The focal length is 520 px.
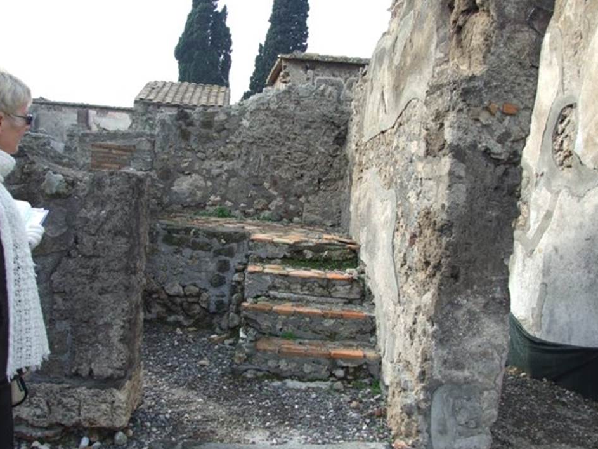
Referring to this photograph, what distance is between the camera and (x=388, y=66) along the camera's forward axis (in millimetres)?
3965

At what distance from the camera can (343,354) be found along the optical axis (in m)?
3.50

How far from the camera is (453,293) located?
2.47 meters

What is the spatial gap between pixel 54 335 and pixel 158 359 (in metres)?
1.31

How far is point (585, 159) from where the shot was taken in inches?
174

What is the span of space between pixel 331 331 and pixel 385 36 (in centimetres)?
245

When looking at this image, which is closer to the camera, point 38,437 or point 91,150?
point 38,437

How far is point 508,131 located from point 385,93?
1658 mm

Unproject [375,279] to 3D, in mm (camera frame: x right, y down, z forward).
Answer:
(560, 403, 3778)

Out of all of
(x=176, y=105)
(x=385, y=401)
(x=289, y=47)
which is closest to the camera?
(x=385, y=401)

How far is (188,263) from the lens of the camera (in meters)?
4.60

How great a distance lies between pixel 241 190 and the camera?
20.1ft

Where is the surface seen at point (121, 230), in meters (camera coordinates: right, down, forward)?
(-0.88, 0.03, 2.56)

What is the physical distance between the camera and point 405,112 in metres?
3.34

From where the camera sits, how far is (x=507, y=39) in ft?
7.99

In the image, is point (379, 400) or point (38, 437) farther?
point (379, 400)

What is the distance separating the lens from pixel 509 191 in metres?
2.48

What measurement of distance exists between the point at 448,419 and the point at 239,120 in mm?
4407

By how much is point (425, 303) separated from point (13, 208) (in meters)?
1.87

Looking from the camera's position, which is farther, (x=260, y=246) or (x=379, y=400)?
(x=260, y=246)

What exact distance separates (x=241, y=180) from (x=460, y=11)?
379 centimetres

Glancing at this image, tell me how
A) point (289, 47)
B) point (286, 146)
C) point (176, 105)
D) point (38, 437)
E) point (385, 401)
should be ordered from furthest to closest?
point (289, 47)
point (176, 105)
point (286, 146)
point (385, 401)
point (38, 437)

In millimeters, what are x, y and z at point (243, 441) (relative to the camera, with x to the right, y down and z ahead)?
(-287, 1127, 2684)
